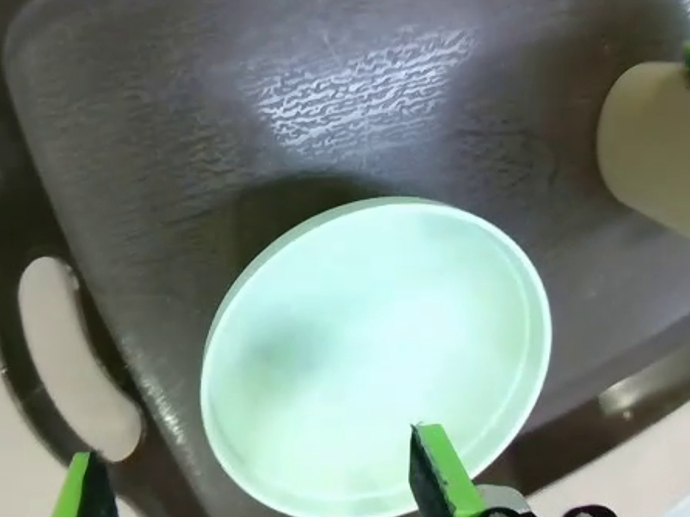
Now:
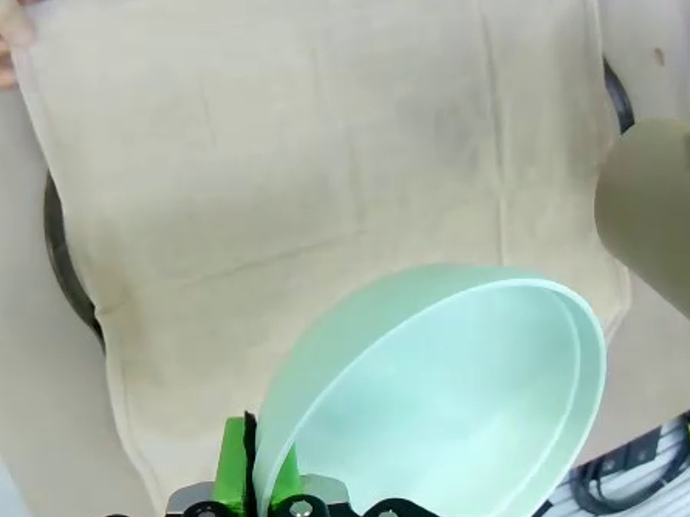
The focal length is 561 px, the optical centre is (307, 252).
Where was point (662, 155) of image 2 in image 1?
moved
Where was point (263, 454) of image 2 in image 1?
moved
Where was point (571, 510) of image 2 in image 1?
hidden
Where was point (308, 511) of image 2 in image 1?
on the gripper
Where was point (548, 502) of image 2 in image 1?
hidden
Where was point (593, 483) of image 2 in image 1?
hidden
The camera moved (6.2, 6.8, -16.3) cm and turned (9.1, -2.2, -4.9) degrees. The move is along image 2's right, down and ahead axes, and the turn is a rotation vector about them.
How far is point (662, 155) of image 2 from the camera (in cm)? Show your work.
Match in image 1: it moved, so can't triangulate
Depth ~ 17.0 cm
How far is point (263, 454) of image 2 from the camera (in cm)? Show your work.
Match in image 1: it moved, so can't triangulate
Depth ~ 13.2 cm
